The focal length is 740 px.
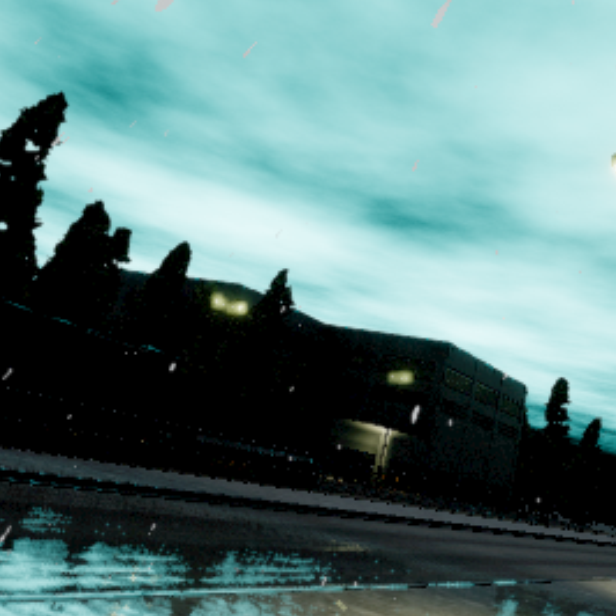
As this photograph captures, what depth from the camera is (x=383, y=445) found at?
69999 millimetres

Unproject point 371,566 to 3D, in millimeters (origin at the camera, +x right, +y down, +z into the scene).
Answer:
(2176, 7576, 24491)

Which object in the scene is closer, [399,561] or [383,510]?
[399,561]

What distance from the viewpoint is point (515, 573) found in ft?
105

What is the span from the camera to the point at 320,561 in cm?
2305

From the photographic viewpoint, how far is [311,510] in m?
36.8

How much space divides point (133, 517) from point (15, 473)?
13.9ft

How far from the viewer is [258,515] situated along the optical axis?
30871mm

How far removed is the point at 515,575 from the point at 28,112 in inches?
1324

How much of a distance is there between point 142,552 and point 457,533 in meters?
30.5

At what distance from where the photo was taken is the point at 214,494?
104 ft

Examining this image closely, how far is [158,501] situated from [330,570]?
27.3 feet

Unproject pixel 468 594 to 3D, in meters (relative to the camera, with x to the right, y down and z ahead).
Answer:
(4.54, 7.48, 21.51)

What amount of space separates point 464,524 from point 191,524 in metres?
29.9

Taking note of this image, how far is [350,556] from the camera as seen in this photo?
25448 millimetres

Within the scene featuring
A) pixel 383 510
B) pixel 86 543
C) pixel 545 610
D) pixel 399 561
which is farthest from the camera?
pixel 383 510

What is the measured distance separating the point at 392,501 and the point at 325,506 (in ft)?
60.1

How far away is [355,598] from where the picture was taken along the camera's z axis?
1713cm

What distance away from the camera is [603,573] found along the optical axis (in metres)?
42.2

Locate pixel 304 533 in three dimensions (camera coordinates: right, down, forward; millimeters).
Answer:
(158, 7656, 28546)

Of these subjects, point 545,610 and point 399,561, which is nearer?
point 545,610

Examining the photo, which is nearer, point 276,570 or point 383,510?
point 276,570

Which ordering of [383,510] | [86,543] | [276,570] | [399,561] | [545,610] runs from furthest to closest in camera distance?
[383,510]
[399,561]
[545,610]
[276,570]
[86,543]
